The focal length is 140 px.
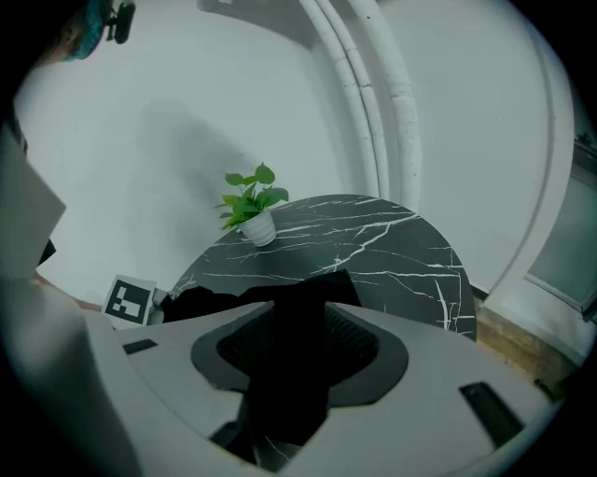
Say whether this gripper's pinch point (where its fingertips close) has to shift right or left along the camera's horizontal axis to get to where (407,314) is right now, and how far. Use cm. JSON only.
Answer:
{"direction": "right", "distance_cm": 14.9}

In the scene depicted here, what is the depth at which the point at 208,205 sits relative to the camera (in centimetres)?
55.8

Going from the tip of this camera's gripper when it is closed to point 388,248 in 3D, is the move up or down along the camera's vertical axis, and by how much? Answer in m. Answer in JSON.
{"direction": "up", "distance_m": 0.031}

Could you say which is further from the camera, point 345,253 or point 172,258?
point 172,258

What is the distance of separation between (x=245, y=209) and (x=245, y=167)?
35.6 cm

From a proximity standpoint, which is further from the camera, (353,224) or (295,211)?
(295,211)

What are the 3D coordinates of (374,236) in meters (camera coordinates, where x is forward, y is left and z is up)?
(0.280, -0.164, 0.001)

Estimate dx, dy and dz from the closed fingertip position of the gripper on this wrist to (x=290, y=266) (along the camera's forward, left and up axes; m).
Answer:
(0.194, 0.009, -0.013)

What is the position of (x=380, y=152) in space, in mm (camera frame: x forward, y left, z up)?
(468, -331, 340)

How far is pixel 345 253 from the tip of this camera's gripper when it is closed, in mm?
197

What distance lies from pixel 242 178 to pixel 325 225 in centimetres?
28.5

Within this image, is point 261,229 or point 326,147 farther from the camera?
point 326,147

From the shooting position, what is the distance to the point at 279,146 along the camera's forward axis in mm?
620

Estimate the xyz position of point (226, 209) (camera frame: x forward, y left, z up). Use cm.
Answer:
(60.7, 33.2, 12.8)

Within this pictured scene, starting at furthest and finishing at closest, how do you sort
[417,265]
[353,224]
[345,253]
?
[353,224]
[345,253]
[417,265]

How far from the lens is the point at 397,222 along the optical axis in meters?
0.285

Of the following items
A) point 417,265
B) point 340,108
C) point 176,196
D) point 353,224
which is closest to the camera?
point 417,265

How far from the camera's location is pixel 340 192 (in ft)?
2.935

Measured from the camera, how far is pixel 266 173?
1.133 ft

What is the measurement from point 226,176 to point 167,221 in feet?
1.254

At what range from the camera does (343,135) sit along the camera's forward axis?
0.728 meters

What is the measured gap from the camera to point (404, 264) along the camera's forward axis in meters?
0.201

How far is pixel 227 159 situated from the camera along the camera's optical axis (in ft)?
1.757

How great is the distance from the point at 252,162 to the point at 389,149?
1.918ft

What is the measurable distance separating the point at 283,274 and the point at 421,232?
0.301m

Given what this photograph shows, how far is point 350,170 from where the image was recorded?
847 mm

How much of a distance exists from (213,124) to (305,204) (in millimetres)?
535
